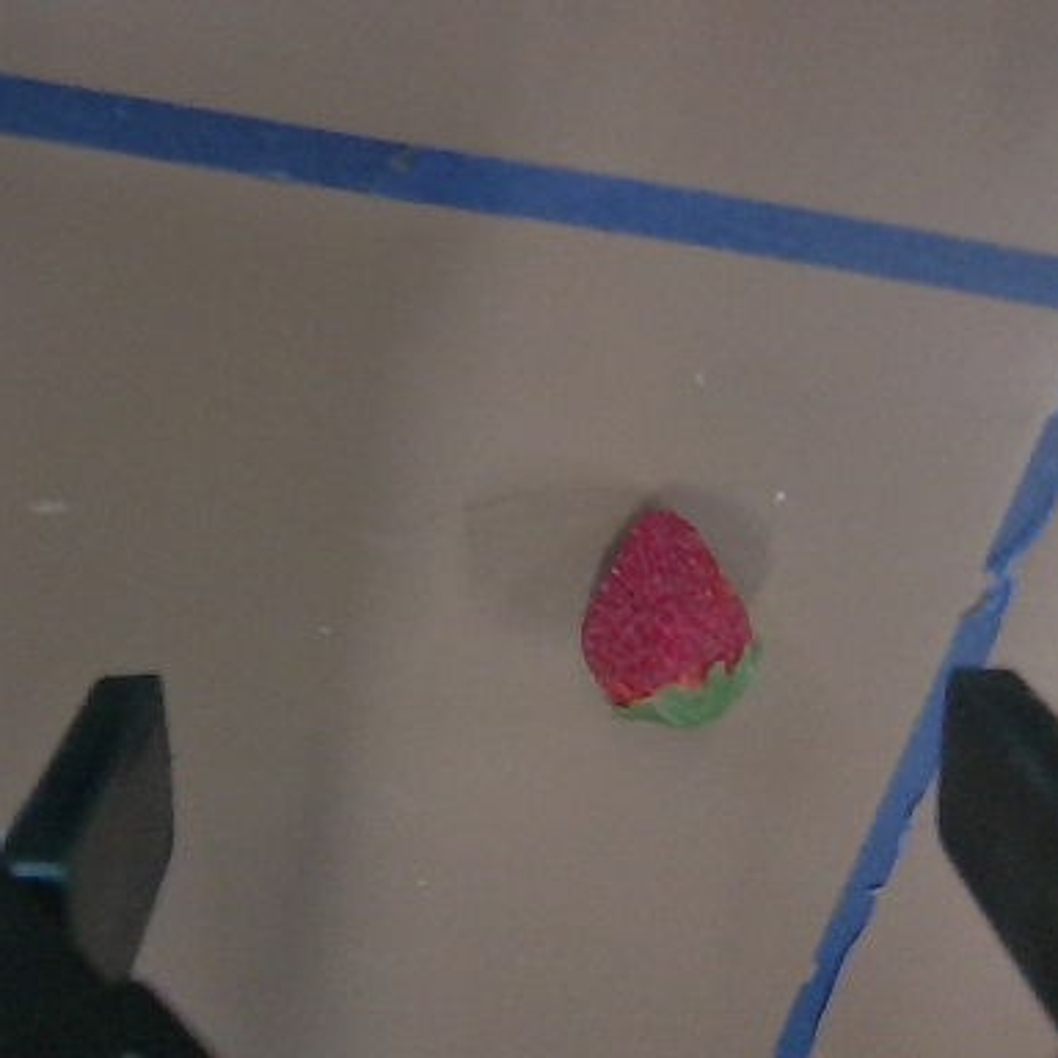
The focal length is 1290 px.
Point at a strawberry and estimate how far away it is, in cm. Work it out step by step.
Location: (670, 651)
Opposite edges: (615, 554), (715, 716)
Span in pixels = sqrt((715 - 615)**2 + (716 - 554)**2) = 190 px
Real span ~ 3.4 cm
Distance from the camera = focal length * real span / span in pixels = 1290 * 3.4 / 190 = 23.1 cm
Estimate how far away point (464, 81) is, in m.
0.215
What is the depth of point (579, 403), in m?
0.241
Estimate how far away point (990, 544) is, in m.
0.264
